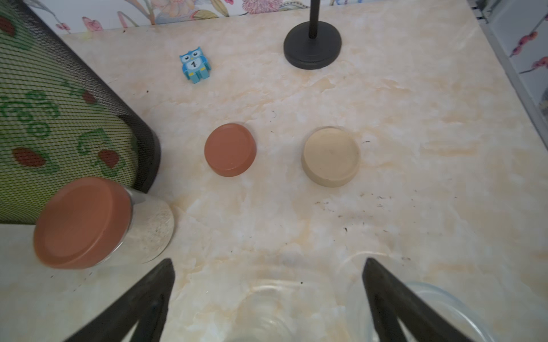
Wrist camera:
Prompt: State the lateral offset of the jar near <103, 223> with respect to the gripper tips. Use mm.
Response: Left 156 millimeters

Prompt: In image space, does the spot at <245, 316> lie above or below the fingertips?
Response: Below

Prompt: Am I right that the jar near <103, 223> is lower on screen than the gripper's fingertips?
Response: No

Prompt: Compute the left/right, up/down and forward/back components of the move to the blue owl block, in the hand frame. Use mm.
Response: Left 143 millimeters, up 77 millimeters, forward 354 millimeters

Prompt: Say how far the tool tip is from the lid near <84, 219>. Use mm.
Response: 198 millimeters

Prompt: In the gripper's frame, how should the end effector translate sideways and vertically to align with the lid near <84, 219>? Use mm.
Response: Left 177 millimeters, down 39 millimeters

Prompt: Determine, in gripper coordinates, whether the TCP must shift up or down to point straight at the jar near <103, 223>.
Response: Down

